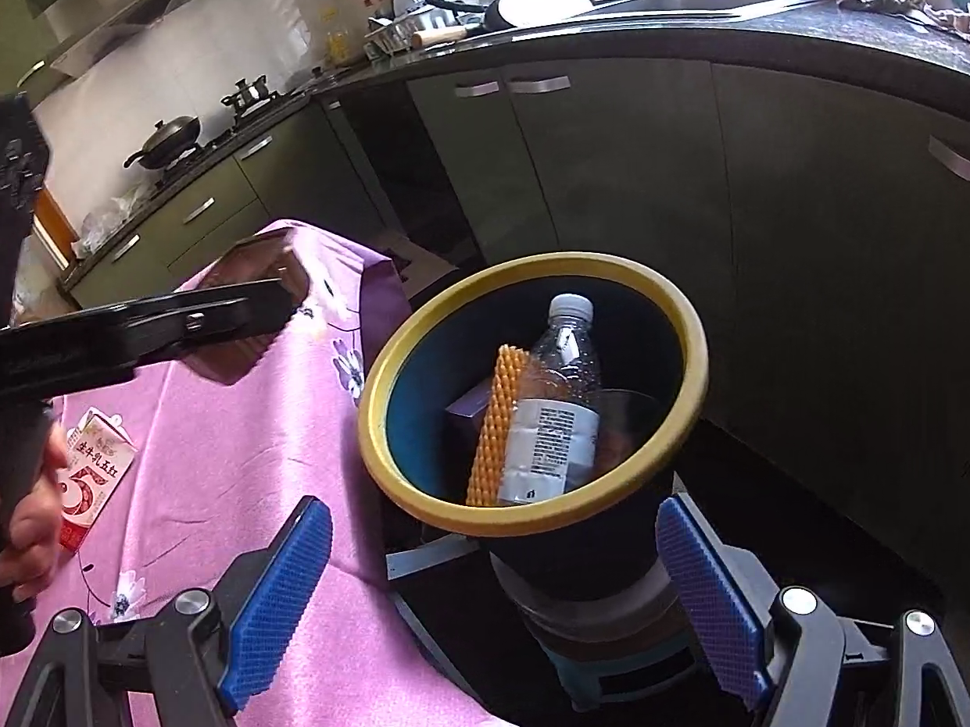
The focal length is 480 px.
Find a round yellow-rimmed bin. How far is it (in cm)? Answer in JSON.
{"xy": [646, 332], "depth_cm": 34.1}
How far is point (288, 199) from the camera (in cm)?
174.8
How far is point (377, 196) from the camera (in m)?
1.816
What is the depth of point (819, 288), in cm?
46.0
